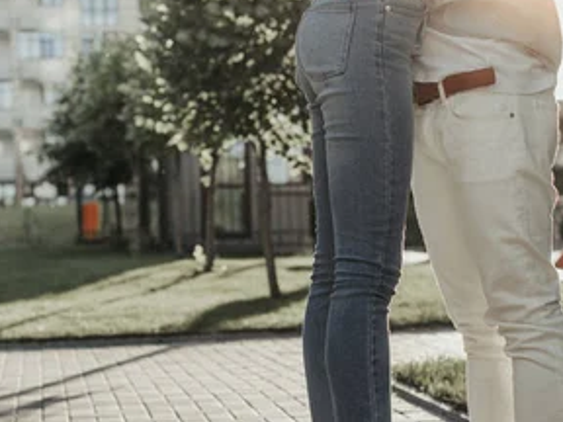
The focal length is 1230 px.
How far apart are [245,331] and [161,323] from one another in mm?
860

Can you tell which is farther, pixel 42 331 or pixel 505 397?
pixel 42 331

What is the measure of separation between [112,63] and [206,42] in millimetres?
16293

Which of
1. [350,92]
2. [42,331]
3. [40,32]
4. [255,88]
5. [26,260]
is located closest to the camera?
[350,92]

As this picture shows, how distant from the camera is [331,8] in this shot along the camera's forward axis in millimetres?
2935

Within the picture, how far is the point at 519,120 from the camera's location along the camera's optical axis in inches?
116

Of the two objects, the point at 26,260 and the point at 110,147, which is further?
the point at 110,147

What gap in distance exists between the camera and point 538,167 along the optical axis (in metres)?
2.96

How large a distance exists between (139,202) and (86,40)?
2927 centimetres

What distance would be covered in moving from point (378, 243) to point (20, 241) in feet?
123

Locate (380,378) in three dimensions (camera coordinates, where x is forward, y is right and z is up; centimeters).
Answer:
(291, 23, -39)

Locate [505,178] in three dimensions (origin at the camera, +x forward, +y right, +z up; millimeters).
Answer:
(2934, 526, 75)

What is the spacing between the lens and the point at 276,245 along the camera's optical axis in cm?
2876

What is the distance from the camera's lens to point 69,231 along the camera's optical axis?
1647 inches

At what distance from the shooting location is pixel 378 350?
2.91m

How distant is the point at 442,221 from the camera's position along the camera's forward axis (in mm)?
3149

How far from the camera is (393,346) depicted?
30.2ft

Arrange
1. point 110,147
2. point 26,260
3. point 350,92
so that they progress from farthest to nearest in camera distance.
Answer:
1. point 110,147
2. point 26,260
3. point 350,92

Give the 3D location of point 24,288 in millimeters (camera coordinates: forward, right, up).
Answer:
(16813, -3557, -1067)

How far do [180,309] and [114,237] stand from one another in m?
21.1

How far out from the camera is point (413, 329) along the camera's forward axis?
10735 mm

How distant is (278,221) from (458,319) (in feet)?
83.5
